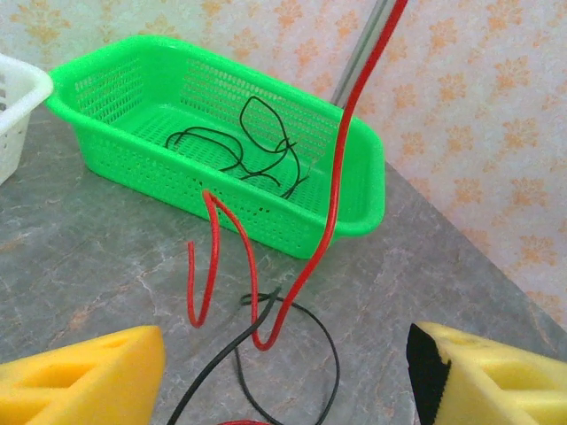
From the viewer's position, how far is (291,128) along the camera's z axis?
0.54 m

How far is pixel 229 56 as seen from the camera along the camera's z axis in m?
0.58

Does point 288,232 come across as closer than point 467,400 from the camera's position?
No

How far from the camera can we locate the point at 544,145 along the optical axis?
530 mm

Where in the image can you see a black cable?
(337, 361)

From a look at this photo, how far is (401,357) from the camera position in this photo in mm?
368

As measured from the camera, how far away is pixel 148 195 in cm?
40.0

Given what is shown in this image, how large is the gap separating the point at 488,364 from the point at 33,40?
21.68 inches

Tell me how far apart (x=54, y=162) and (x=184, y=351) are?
0.878ft

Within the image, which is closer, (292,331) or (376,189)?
(292,331)

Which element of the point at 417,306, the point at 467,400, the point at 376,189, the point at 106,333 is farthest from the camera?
the point at 417,306

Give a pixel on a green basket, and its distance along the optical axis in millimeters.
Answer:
[372,177], 422 millimeters

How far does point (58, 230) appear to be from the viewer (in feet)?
1.11

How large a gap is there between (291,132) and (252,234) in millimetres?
213

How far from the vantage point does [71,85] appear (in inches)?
14.31

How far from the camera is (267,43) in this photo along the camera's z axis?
607 millimetres

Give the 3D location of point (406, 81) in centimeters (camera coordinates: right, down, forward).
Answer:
(25.0, -26.1, 68.2)

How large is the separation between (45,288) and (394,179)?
1.794 feet

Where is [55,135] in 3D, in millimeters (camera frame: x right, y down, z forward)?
(-276, -97, 427)
